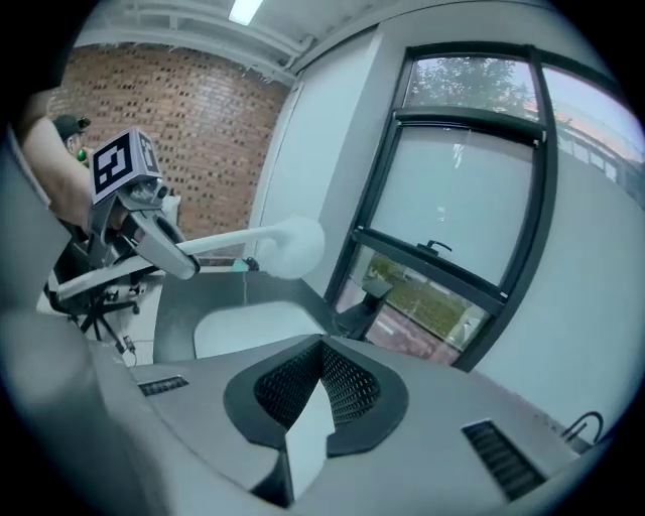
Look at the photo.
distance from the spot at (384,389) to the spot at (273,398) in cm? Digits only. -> 5.5
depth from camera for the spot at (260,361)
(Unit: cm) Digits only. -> 6.6
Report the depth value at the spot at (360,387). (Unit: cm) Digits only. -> 6.5
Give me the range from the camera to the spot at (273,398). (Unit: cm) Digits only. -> 6.0
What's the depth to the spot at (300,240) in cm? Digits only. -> 23.6
